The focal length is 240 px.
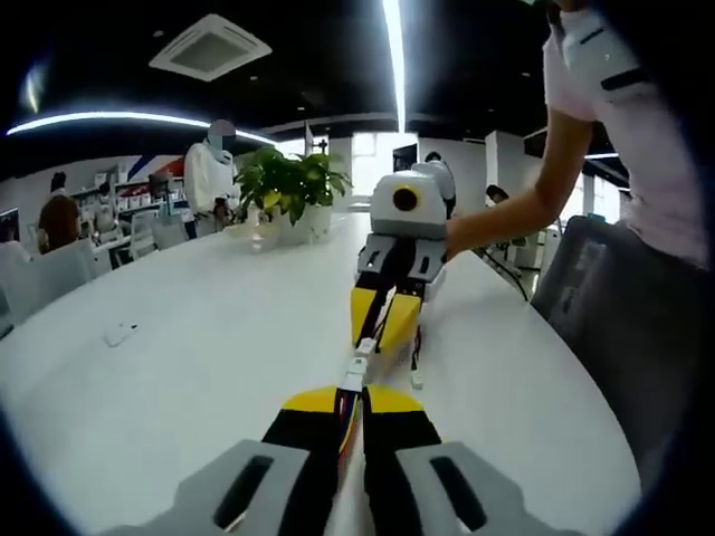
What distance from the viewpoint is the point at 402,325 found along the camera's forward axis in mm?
168

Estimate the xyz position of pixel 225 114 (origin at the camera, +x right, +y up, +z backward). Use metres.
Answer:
(-2.549, 3.155, -3.228)

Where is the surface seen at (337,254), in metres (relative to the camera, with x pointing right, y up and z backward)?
(-0.048, 0.059, -0.600)

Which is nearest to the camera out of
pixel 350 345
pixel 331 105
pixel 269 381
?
pixel 269 381

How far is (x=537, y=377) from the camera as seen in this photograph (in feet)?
0.53

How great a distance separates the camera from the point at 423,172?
22.5 cm

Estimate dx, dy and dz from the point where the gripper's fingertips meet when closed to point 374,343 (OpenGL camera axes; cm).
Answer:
(1.5, 0.4, -3.6)

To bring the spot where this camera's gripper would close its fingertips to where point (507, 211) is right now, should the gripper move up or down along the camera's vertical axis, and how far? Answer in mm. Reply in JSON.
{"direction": "up", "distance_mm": 152}

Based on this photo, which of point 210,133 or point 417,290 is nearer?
point 417,290

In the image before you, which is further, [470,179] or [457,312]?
[470,179]

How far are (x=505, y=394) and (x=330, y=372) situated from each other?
158 millimetres

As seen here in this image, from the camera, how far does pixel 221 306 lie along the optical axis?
1.028 feet

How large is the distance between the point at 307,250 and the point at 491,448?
600 millimetres

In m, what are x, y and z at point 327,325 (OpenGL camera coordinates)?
(-0.034, -0.057, -0.276)

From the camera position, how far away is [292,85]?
9.111 feet

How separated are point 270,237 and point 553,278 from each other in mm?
703

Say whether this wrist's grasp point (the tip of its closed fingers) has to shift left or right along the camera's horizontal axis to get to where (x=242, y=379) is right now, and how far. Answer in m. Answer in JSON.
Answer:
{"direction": "left", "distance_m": 0.100}

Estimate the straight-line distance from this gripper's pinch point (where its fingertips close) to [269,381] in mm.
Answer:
102

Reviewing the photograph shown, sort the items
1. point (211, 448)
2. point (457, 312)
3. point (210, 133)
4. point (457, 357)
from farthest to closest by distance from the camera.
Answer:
point (210, 133)
point (457, 312)
point (457, 357)
point (211, 448)

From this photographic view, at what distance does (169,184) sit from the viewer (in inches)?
106.85

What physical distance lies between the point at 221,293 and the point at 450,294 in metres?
0.39

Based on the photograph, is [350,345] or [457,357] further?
[350,345]

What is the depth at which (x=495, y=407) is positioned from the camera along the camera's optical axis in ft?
0.47

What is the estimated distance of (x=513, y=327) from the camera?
251 millimetres

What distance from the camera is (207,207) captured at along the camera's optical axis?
1110mm

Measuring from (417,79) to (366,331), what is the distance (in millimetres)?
4078

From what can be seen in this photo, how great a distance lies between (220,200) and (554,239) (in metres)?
3.34
